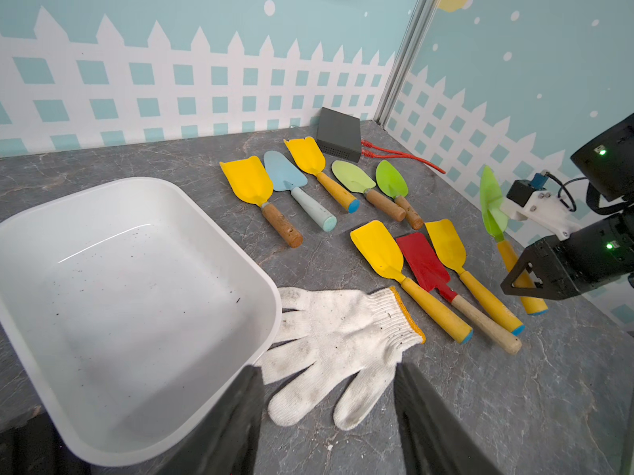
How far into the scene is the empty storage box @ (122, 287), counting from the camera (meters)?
0.292 m
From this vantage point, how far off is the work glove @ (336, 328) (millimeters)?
316 mm
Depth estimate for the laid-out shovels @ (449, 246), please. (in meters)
0.456 m
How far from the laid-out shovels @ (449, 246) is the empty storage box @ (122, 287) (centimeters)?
46.9 cm
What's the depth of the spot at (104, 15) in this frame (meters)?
0.355 m
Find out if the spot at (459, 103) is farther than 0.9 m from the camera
no
